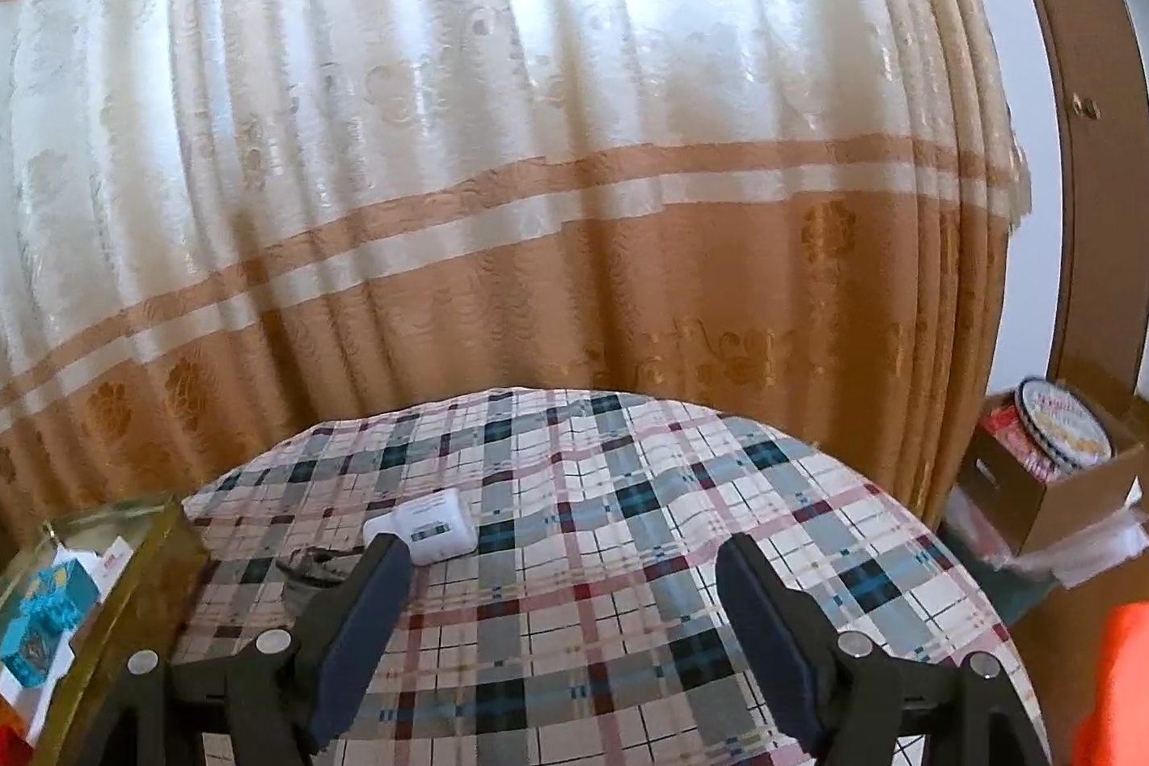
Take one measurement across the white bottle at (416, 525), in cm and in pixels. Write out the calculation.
Actual size ≈ 3.5 cm
Edges: (409, 500), (428, 564)
Size in pixels = √((428 - 409)² + (564 - 500)²) = 67 px
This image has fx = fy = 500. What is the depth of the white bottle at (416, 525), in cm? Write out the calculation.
Distance from the camera = focal length × actual size / size in pixels = 500 × 3.5 / 67 = 26.1 cm
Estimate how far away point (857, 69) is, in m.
0.380
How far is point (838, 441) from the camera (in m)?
0.630
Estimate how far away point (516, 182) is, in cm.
36.7
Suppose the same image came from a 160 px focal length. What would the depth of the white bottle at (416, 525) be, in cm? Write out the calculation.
Distance from the camera = focal length × actual size / size in pixels = 160 × 3.5 / 67 = 8.4 cm
